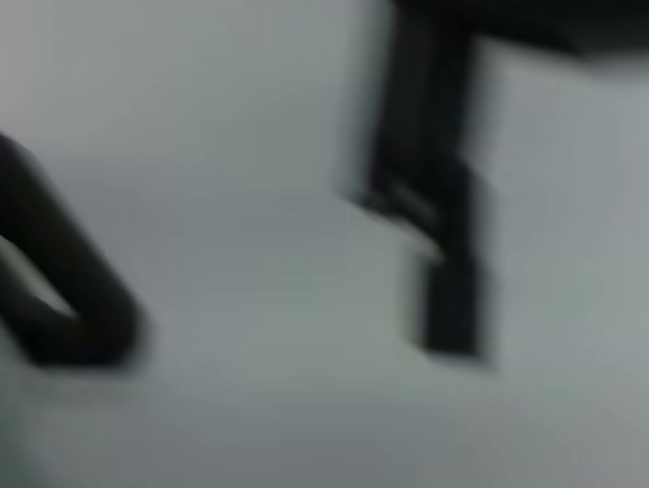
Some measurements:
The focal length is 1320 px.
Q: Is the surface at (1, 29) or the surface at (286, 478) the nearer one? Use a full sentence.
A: Measured from the camera, the closer of the surface at (1, 29) and the surface at (286, 478) is the surface at (286, 478).
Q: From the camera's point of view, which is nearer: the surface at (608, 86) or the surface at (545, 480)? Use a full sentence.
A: Of the surface at (608, 86) and the surface at (545, 480), the shallower in depth is the surface at (545, 480).
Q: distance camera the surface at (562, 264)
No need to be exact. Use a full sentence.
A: Looking through the camera, the surface at (562, 264) is about 454 mm away.
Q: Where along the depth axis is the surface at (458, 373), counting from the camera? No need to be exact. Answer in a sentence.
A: The camera's distance to the surface at (458, 373) comes out to 429 mm.
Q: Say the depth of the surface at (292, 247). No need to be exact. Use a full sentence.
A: The z-distance from the camera to the surface at (292, 247) is 470 mm.
